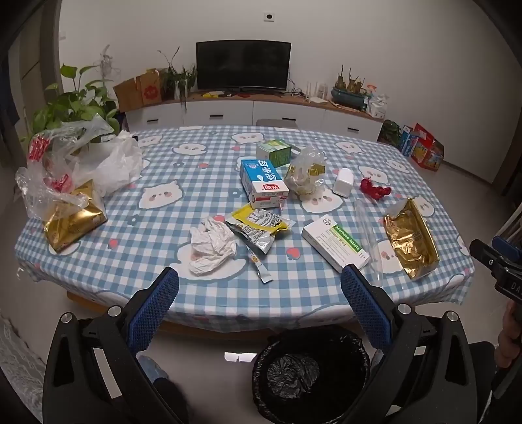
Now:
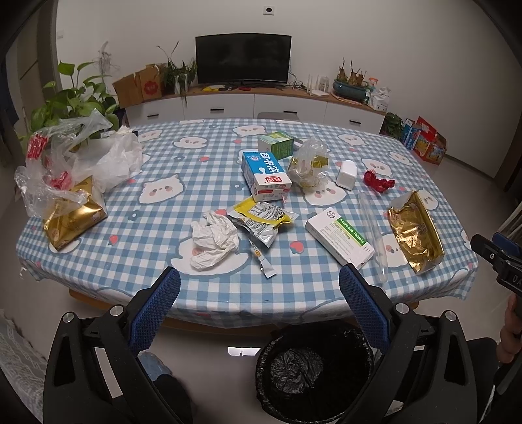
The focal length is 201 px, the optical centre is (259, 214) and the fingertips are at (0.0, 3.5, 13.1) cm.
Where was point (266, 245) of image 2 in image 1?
[263, 251]
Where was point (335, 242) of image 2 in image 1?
[330, 248]
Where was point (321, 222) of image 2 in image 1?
[317, 229]
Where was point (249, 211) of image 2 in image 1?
[247, 218]
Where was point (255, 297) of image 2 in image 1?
[252, 302]
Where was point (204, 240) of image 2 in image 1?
[202, 246]
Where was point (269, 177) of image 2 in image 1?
[267, 185]
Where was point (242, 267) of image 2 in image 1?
[239, 272]
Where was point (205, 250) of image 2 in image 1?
[203, 255]
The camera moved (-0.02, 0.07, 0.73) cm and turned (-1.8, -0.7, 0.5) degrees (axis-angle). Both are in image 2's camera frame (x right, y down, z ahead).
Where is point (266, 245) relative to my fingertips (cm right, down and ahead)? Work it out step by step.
Same point in image 1: (263, 251)
Lens distortion: small
Without the rotation = (263, 251) rotated by (1.8, 0.7, -0.5) degrees = (266, 244)
Parallax in y = 244 − 245 = -1 px, too small to triangulate
Depth ≈ 28.4 cm
Right of the camera = (x − centre x) × depth ÷ focal length = (266 − 259) × 28.4 ÷ 201 = 1.0 cm
Down from the camera = (y − centre y) × depth ÷ focal length = (245 − 214) × 28.4 ÷ 201 = 4.4 cm
Offset = (right, down, depth) − fingertips = (1.0, 4.4, 28.4) − (0.0, 3.5, 13.1) = (1.0, 0.9, 15.3) cm
Between the fingers? no
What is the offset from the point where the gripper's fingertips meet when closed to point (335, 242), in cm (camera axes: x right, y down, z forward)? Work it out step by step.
Same point in image 1: (330, 248)
Lens distortion: small
Without the rotation = (330, 248) rotated by (1.8, 0.7, -0.5) degrees = (333, 241)
Parallax in x = 333 − 335 = -2 px, too small to triangulate
Depth ≈ 29.4 cm
Right of the camera ≈ 11.8 cm
Down from the camera ≈ 4.3 cm
Offset = (right, down, depth) − fingertips = (11.8, 4.3, 29.4) − (0.0, 3.5, 13.1) = (11.8, 0.8, 16.3) cm
Between the fingers? no
